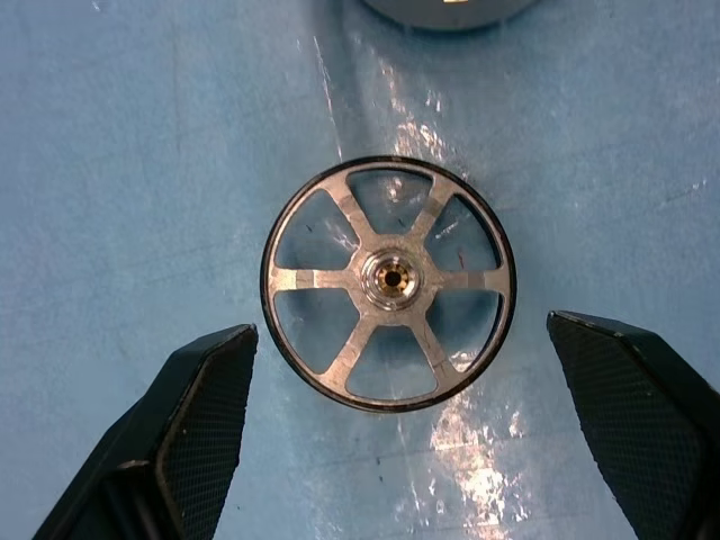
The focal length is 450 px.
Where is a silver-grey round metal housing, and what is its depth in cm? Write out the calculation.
Pixel: (390, 278)
Opposite edges: (261, 284), (515, 284)
Apparent span = 515 - 261 = 254 px
True span ≈ 8.4 cm
Depth = focal length * true span / apparent span = 450 * 8.4 / 254 = 14.9 cm
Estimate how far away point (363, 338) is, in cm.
14.0
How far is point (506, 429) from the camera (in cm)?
16.8
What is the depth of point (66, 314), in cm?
18.5
